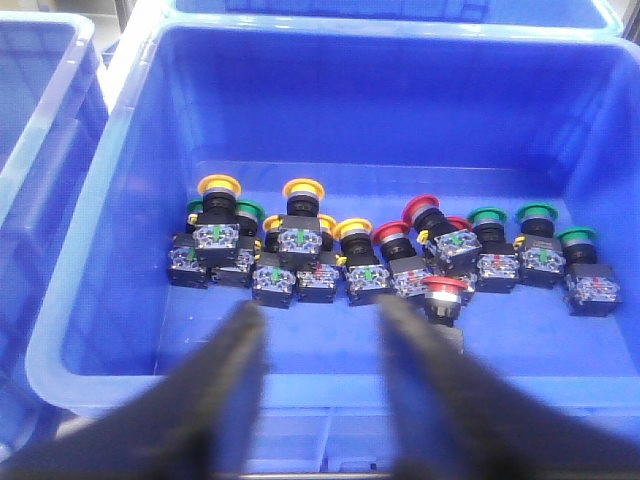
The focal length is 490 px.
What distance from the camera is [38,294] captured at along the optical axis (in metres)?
0.328

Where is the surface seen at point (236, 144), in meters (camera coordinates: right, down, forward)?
(-0.090, -0.078, 0.521)

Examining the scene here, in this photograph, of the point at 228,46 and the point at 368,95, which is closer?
the point at 228,46

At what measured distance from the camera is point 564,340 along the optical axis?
42.8 centimetres

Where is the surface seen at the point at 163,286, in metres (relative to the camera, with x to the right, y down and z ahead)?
(-0.132, 0.058, 0.414)

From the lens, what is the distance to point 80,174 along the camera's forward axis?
1.241 feet

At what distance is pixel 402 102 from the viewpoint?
48.1cm

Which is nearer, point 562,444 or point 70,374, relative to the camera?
point 562,444

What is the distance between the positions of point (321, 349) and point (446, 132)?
0.259 meters

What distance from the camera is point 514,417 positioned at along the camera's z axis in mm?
69

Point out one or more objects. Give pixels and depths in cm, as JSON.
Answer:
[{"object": "blue box", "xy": [120, 191], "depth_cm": 32.0}]

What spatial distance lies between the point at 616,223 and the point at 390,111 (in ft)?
0.755

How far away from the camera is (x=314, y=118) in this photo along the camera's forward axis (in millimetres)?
496

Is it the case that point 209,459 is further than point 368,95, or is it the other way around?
point 368,95

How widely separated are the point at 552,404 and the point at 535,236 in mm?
254

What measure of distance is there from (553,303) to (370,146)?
23.5 centimetres

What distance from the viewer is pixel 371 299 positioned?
1.434 ft

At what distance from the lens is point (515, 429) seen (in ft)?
0.214
